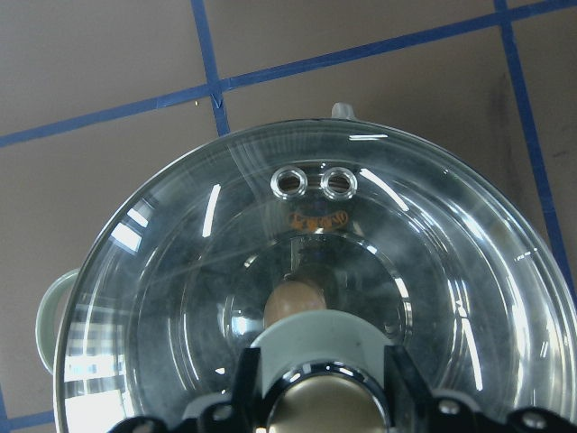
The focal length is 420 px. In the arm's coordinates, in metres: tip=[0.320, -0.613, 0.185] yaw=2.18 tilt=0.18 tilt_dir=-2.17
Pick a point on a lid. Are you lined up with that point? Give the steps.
Lid: pixel (355, 216)
Where the gripper would land: (322, 370)
Error right in the image ≈ 0.022 m
Error up in the image ≈ 0.065 m
Image right, in the arm's axes = (cos(yaw), sin(yaw)) = (cos(2.18), sin(2.18)) = (-0.572, 0.820)
Image up, in the arm's axes = (-sin(yaw), cos(yaw)) = (-0.820, -0.572)
Move = error right × image right + error up × image up = 0.022 × (-0.572, 0.820) + 0.065 × (-0.820, -0.572) = (-0.066, -0.019) m
New position = tip + move = (0.320, -0.613) + (-0.066, -0.019) = (0.254, -0.632) m
Distance to move = √((-0.066)² + (-0.019)²) = 0.069 m
Lined up (within 0.02 m)? 0.069 ≥ 0.02, so no
